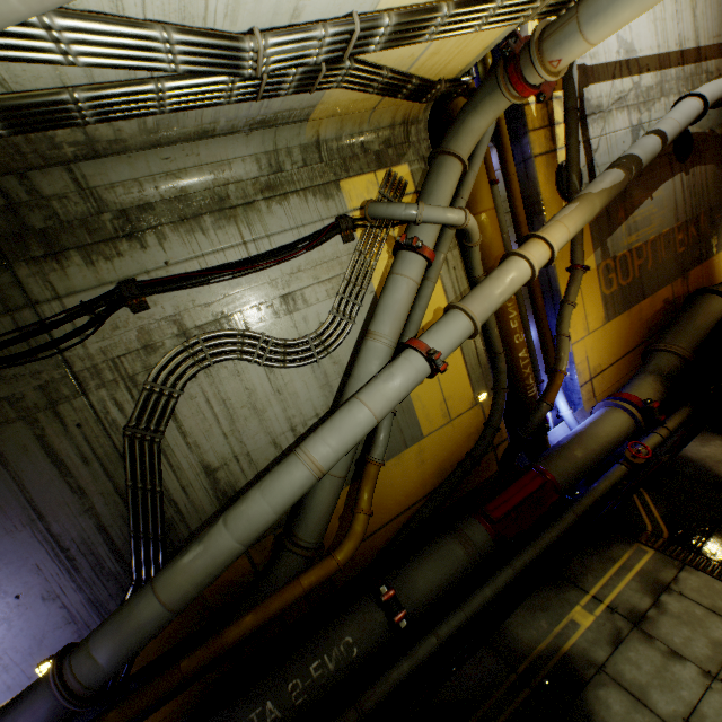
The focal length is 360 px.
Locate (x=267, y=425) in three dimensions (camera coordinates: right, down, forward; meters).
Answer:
(-1.36, 0.95, 5.27)

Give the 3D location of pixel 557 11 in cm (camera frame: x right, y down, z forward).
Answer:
(215, -381, 394)

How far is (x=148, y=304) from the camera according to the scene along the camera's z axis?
443 centimetres

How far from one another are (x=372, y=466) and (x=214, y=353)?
2.72 m

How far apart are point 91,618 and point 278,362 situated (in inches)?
154

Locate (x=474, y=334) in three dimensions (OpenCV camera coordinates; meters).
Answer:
(1.68, -0.39, 5.36)

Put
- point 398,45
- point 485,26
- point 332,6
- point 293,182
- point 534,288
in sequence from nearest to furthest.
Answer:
point 332,6 → point 398,45 → point 485,26 → point 293,182 → point 534,288

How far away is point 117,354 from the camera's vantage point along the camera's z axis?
4391mm

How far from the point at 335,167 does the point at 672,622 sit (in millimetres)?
7426

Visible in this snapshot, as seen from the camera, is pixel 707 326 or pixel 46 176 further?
pixel 707 326

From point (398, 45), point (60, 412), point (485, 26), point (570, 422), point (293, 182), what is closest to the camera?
point (398, 45)

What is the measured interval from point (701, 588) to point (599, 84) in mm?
9463

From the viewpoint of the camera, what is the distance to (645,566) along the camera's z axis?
510 centimetres

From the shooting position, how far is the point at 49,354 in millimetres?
4102

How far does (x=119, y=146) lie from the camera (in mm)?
3723

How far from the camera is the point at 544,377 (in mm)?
8500

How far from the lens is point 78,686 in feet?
11.4

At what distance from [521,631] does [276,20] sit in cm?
718

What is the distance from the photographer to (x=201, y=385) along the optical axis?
4.83m

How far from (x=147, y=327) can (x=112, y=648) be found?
133 inches

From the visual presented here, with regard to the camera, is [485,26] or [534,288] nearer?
[485,26]

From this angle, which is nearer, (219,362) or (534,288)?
(219,362)

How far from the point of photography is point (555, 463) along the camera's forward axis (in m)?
6.56
